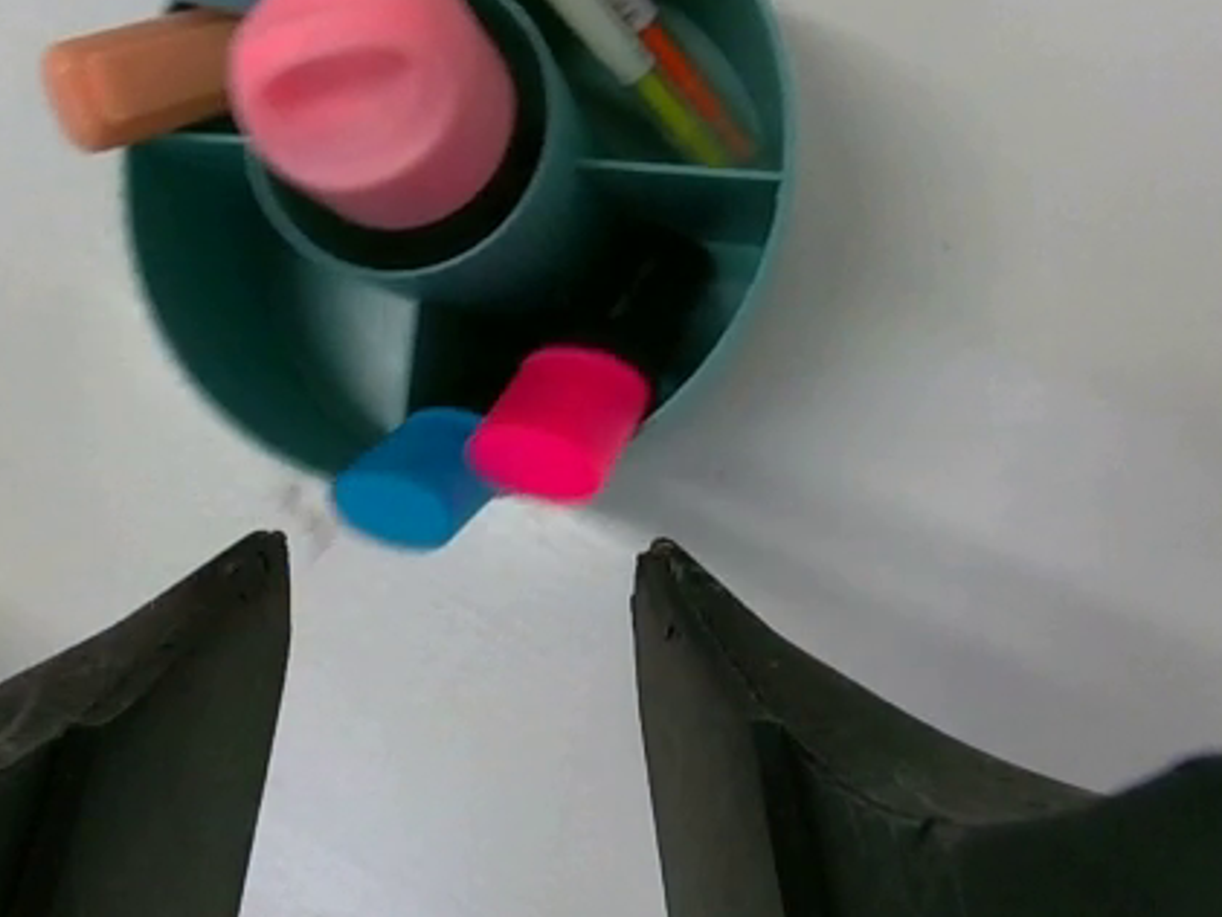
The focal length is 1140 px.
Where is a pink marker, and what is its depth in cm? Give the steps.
Position in the image: (375, 82)
Edges: (286, 180), (467, 0)
Size in pixels = sqrt((467 - 286)**2 + (180 - 0)**2) = 255 px
True size ~ 4.1 cm
Distance from the camera = focal length * true size / size in pixels = 1140 * 4.1 / 255 = 18.3 cm
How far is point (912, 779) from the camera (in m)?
0.072
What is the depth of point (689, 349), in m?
0.276
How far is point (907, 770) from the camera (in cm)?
7.5
